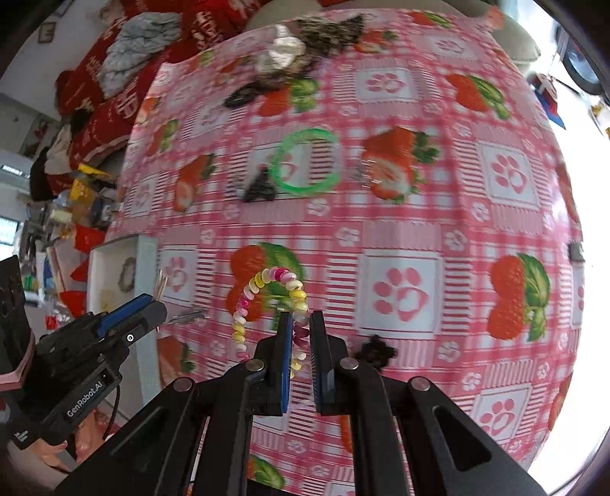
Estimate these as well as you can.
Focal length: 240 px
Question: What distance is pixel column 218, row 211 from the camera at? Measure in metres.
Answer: 0.259

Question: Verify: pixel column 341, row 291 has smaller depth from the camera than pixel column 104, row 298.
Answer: yes

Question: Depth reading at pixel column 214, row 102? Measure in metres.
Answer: 0.307

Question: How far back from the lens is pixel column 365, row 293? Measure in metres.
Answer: 0.193

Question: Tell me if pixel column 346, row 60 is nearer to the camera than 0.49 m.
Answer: yes

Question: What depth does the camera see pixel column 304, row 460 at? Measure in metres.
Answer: 0.182

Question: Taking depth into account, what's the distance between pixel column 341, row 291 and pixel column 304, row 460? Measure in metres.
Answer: 0.188

